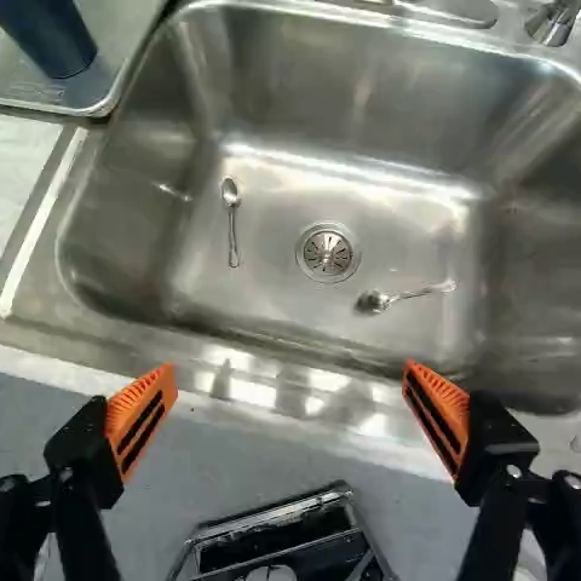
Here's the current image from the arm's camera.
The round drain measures 0.10 meters across.
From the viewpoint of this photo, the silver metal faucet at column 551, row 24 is 0.32 meters away.
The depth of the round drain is 0.50 meters.
